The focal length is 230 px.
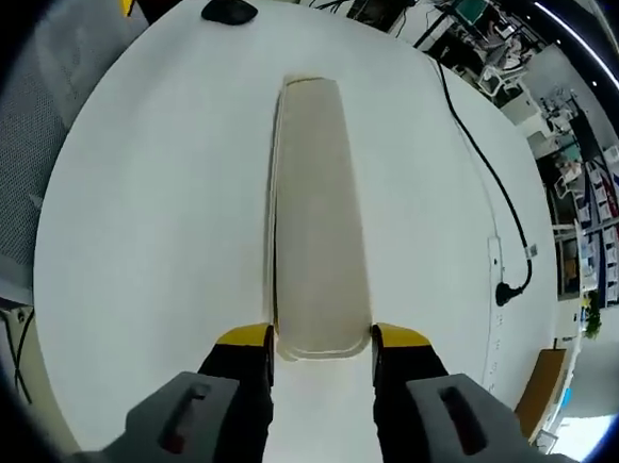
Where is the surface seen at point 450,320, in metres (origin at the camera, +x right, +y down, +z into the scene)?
(0.159, 0.103, 0.207)

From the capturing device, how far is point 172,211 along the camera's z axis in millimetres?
154

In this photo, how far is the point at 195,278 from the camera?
14.9cm

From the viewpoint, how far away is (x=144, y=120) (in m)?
0.158

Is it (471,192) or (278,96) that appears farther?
(471,192)

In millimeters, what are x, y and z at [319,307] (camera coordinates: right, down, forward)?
(5, 43, 124)

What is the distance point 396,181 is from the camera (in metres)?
0.223

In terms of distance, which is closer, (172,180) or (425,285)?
(172,180)

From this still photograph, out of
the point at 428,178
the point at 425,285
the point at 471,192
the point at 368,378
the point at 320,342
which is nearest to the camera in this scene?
the point at 320,342

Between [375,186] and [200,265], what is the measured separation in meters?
0.172

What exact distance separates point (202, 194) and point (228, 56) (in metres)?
0.188

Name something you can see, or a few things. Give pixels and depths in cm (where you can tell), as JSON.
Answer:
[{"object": "plug", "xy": [509, 292]}, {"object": "case", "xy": [320, 212], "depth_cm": 14.4}]

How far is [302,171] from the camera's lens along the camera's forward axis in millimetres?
156

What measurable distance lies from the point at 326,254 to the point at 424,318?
0.145 m

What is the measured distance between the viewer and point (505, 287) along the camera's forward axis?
23.5cm

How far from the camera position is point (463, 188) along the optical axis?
0.263 metres

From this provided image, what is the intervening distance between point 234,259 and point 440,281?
207 millimetres

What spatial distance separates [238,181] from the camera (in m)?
0.175
